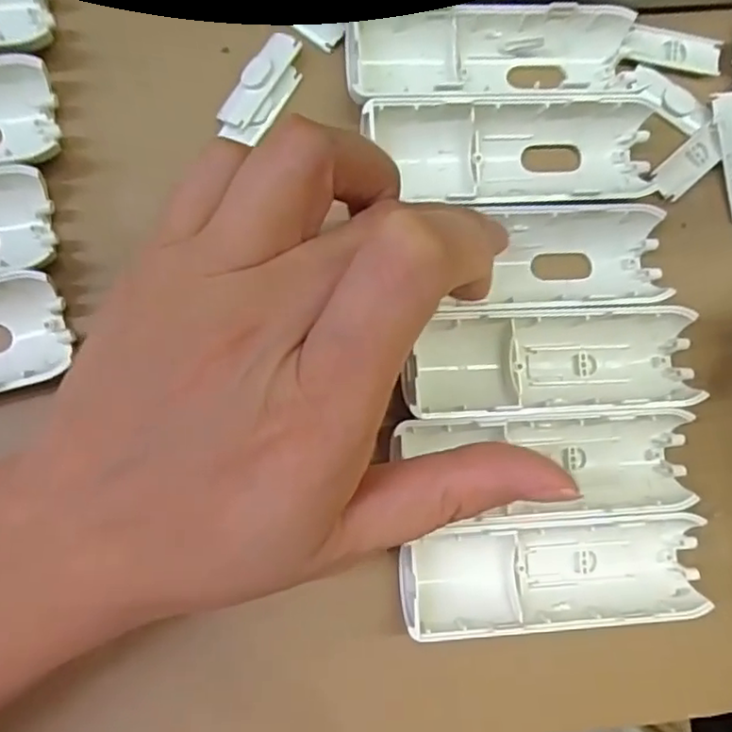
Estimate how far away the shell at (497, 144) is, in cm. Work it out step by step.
Edges: (363, 134), (647, 132)
Physical size: about 9.2 cm
Apparent size = sqrt((647 - 363)^2 + (134 - 132)^2) = 284 px
Focal length: about 640 px
Depth = focal length * physical size / apparent size = 640 * 9.2 / 284 = 20.7 cm
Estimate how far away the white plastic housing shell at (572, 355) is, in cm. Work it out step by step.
Edges: (401, 383), (692, 370)
Physical size: about 9.4 cm
Apparent size = sqrt((692 - 401)^2 + (383 - 370)^2) = 291 px
Depth = focal length * physical size / apparent size = 640 * 9.4 / 291 = 20.7 cm
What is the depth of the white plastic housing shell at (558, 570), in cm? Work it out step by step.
Edges: (399, 595), (694, 569)
Physical size: about 9.4 cm
Apparent size = sqrt((694 - 399)^2 + (595 - 569)^2) = 296 px
Depth = focal length * physical size / apparent size = 640 * 9.4 / 296 = 20.3 cm
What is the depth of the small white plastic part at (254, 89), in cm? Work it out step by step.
Edges: (296, 38), (229, 140)
Physical size: about 4.0 cm
Apparent size = sqrt((296 - 229)^2 + (140 - 38)^2) = 122 px
Depth = focal length * physical size / apparent size = 640 * 4.0 / 122 = 21.0 cm
